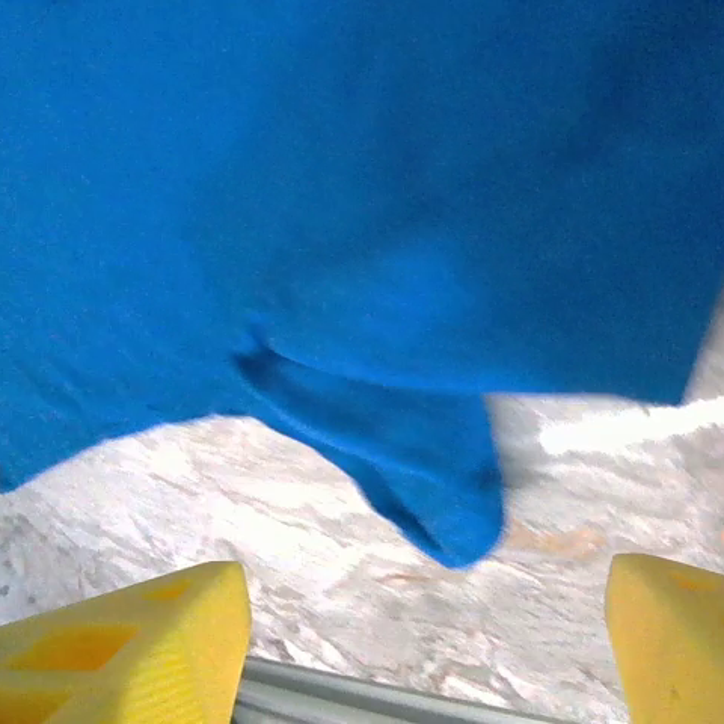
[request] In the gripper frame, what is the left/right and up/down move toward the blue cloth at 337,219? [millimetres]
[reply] The alignment correction needed for the blue cloth at 337,219 in the end effector's frame is 24 millimeters to the left and 38 millimeters up.
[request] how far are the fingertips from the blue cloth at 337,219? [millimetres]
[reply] The separation between the fingertips and the blue cloth at 337,219 measures 105 millimeters.
